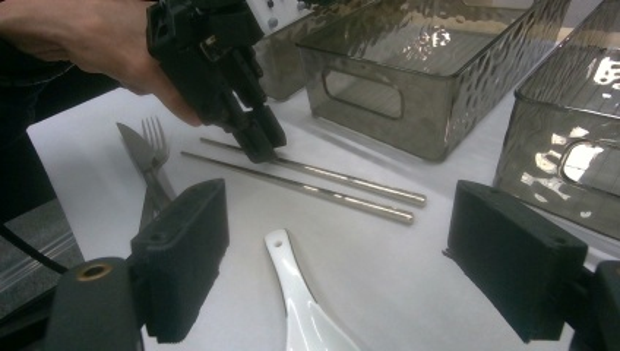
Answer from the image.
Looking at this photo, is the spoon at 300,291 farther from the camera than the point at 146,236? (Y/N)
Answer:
Y.
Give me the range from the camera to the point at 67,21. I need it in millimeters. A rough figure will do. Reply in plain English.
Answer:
It's roughly 212 millimetres from the lens.
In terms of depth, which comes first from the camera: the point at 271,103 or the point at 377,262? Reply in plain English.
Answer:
Pretty sure it's the point at 377,262.
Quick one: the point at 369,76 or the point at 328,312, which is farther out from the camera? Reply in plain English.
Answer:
Looks like the point at 369,76.
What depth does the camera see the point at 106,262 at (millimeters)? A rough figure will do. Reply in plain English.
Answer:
Depth: 60 millimetres.
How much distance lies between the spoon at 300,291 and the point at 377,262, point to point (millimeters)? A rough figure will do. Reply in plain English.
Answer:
It comes to 53 millimetres.
